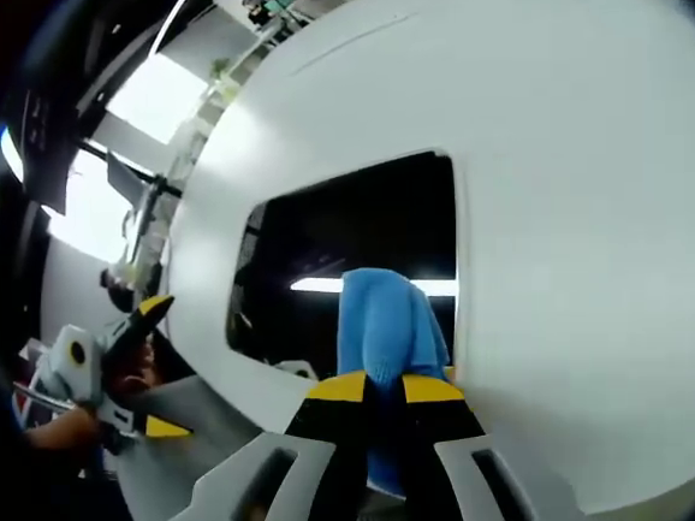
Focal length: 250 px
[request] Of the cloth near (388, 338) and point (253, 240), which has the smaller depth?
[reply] the cloth near (388, 338)
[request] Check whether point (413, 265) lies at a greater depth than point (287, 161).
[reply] no
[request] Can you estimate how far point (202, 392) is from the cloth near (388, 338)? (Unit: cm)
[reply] 29.6 centimetres
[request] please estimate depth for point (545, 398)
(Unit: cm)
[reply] 8.2 centimetres
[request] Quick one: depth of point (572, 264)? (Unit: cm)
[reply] 9.2 centimetres
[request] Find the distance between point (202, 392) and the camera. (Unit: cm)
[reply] 26.2 centimetres
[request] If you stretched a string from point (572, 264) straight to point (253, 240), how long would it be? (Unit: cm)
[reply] 27.8 centimetres
